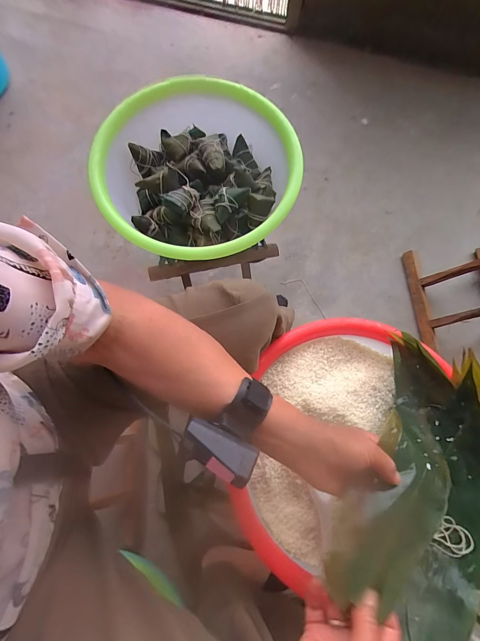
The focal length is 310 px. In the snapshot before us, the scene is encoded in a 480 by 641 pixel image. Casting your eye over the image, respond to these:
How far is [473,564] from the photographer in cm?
38.0

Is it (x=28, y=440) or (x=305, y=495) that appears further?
(x=305, y=495)

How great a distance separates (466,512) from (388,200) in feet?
2.910

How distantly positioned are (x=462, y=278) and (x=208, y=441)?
3.188 feet

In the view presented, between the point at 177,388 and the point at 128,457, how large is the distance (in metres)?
0.580

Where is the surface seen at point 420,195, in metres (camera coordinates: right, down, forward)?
(0.668, -0.464, 1.133)

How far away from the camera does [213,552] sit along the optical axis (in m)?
0.651

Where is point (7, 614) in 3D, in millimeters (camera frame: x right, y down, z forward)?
(-210, 265, 276)

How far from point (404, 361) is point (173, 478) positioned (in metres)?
0.593

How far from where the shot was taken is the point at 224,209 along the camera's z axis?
1.821 feet

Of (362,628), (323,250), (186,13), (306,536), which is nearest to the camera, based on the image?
(362,628)

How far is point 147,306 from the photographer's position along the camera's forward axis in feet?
0.903

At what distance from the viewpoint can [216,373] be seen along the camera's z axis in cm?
28.9

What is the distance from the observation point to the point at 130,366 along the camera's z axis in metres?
0.286

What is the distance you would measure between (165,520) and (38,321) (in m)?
0.684

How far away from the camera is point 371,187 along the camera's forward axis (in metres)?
0.992

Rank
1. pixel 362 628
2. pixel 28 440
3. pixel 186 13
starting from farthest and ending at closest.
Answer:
pixel 186 13 > pixel 28 440 > pixel 362 628

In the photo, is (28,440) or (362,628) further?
(28,440)

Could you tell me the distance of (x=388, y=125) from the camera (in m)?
1.223

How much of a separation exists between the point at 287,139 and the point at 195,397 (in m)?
0.468

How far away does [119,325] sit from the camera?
27.1 centimetres

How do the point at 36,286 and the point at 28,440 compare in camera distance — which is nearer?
the point at 36,286

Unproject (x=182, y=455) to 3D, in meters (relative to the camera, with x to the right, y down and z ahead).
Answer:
(-0.144, 0.335, 0.757)
